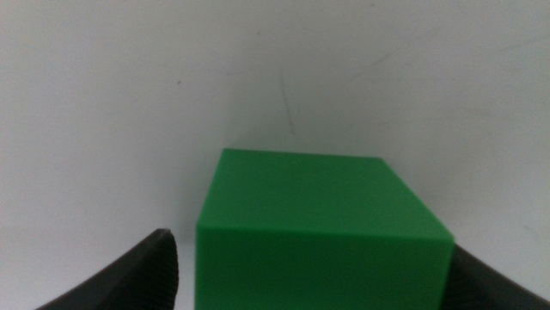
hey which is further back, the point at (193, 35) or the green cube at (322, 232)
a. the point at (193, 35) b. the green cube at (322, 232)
a

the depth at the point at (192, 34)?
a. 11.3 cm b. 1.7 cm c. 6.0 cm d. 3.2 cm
a

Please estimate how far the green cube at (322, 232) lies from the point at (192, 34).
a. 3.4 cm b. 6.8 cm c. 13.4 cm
b

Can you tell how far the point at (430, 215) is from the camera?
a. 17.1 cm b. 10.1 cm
b

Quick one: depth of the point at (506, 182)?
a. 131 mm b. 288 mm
a

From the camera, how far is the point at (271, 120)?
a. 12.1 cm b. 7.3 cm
a

